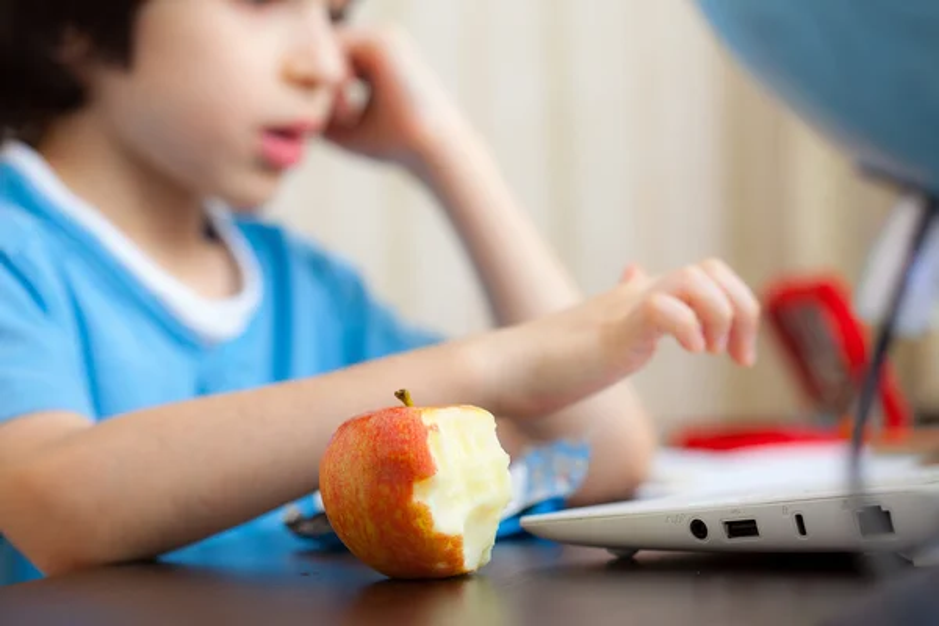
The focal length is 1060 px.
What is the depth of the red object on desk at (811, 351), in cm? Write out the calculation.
Edge pixels: (672, 435), (903, 434)
Actual size ≈ 38.1 cm
Size in the image = √((903 - 672)² + (435 - 434)²) = 231 px
Distance = focal length × actual size / size in the image = 1060 × 38.1 / 231 = 174.8 cm
